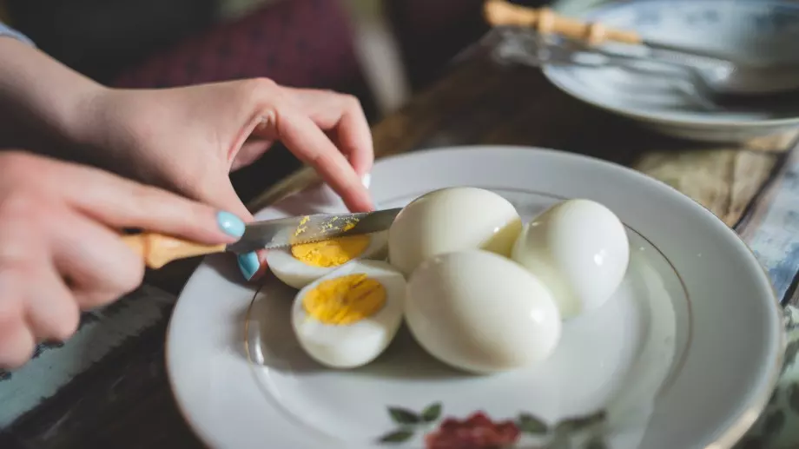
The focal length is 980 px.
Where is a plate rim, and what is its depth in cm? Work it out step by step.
Pixel: (720, 439)
Opposite edges: (186, 287), (781, 308)
Apparent size = √((781 − 186)² + (308 − 287)²) = 595 px
True size ≈ 19.3 cm
Distance from the camera = focal length × true size ÷ apparent size = 980 × 19.3 ÷ 595 = 31.8 cm
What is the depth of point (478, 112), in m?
0.525
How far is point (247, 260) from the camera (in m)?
0.394
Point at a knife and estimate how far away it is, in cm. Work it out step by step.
Pixel: (263, 234)
Opposite edges: (128, 245), (393, 219)
Apparent size = √((393 − 128)² + (245 − 219)²) = 266 px
True size ≈ 10.8 cm
Distance from the camera = focal length × true size ÷ apparent size = 980 × 10.8 ÷ 266 = 39.8 cm
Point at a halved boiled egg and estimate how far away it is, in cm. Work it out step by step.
Pixel: (323, 257)
Opposite edges: (270, 269), (386, 241)
Apparent size = √((386 − 270)² + (269 − 241)²) = 119 px
True size ≈ 4.9 cm
Distance from the camera = focal length × true size ÷ apparent size = 980 × 4.9 ÷ 119 = 40.4 cm
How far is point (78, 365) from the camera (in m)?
0.380
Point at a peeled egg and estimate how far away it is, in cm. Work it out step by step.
Pixel: (481, 313)
Opposite edges: (408, 290), (559, 335)
Apparent size = √((559 − 408)² + (335 − 290)²) = 158 px
True size ≈ 5.6 cm
Distance from the camera = focal length × true size ÷ apparent size = 980 × 5.6 ÷ 158 = 34.7 cm
